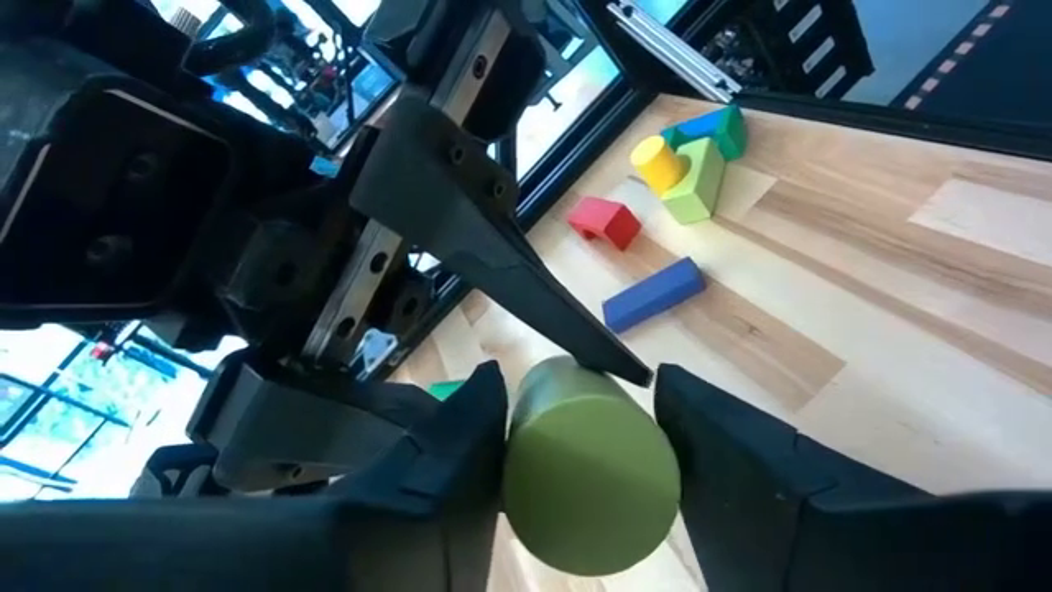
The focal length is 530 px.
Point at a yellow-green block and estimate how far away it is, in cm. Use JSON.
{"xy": [692, 198], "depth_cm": 39.4}
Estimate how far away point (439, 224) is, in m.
0.122
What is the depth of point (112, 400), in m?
3.811
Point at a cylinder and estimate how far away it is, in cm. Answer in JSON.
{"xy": [589, 462], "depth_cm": 8.6}
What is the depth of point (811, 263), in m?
0.322
